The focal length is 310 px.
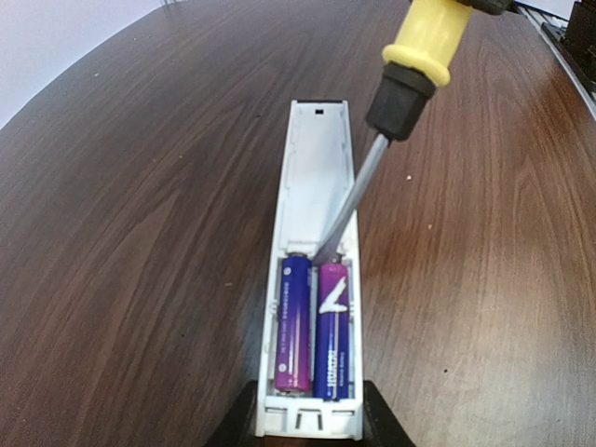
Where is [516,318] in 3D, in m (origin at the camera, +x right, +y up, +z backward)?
(0.084, -0.034, -0.103)

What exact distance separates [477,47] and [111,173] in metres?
0.337

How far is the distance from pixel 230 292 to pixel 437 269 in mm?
85

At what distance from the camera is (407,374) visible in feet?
0.323

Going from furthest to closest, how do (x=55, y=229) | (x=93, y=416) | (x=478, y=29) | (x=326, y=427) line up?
1. (x=478, y=29)
2. (x=55, y=229)
3. (x=93, y=416)
4. (x=326, y=427)

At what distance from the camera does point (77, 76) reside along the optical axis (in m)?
0.325

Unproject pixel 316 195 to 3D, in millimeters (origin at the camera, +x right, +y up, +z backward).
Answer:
(4, 14, -115)

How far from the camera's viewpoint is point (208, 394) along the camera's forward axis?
0.329 feet

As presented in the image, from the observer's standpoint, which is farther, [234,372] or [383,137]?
[234,372]

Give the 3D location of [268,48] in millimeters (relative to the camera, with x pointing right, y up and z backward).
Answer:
(-35, 172, -258)

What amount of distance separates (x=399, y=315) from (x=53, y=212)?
21.9 centimetres

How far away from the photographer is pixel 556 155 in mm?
151

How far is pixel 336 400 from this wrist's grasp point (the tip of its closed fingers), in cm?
2.0

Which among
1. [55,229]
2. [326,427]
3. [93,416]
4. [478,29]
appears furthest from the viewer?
[478,29]

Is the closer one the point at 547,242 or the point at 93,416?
the point at 93,416

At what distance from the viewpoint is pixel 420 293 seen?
11.5cm

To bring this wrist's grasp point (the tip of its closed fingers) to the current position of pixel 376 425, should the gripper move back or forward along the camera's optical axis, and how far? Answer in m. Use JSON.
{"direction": "back", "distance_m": 0.027}

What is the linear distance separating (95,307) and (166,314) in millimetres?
42

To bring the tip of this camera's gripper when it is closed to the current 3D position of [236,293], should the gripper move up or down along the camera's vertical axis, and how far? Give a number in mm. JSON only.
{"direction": "up", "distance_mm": 28}

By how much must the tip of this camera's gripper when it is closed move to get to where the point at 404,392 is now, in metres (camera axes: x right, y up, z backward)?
(0.033, -0.002, -0.002)

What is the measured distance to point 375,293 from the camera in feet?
0.385

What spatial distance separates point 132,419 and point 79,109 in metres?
0.309

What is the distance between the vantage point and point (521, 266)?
0.377 ft

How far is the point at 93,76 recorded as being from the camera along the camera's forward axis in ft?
1.005

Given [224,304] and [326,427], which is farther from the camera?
[224,304]

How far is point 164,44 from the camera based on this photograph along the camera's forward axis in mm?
322

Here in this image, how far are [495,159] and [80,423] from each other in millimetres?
245
